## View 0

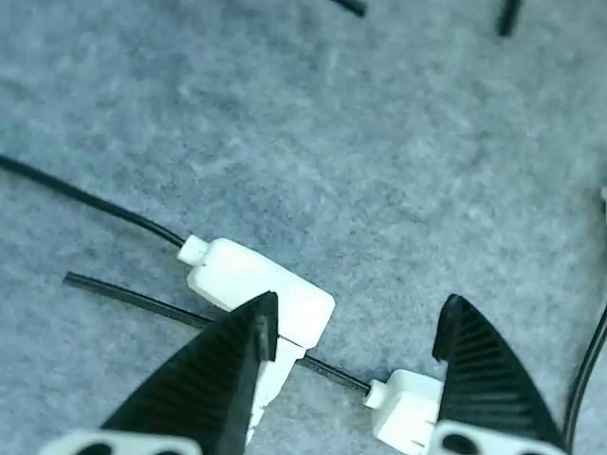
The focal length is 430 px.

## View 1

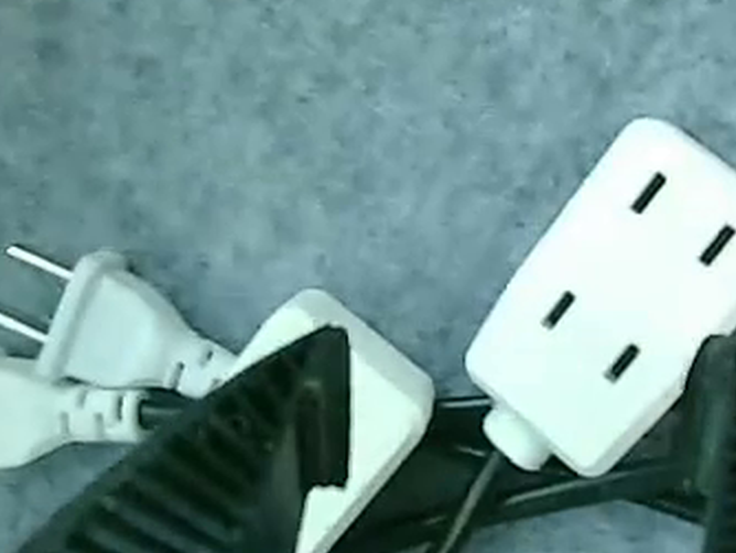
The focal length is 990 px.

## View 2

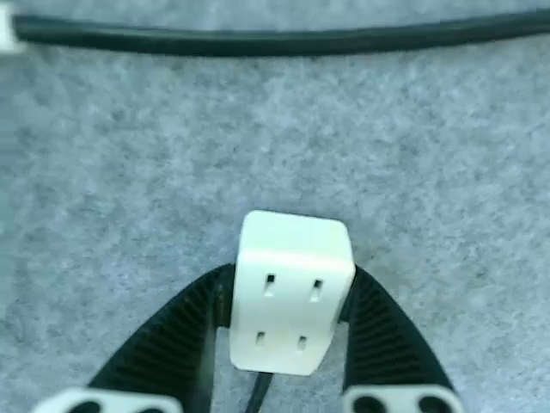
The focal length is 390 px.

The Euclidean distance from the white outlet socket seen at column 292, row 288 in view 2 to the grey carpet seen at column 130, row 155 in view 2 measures 67 mm.
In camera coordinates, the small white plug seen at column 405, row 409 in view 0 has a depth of 183 mm.
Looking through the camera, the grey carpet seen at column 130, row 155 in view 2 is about 124 mm away.
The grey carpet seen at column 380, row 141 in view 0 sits 154 mm from the camera.
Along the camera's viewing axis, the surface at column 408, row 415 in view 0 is 184 mm out.
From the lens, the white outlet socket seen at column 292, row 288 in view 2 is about 112 mm away.
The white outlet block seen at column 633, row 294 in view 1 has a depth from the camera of 168 mm.
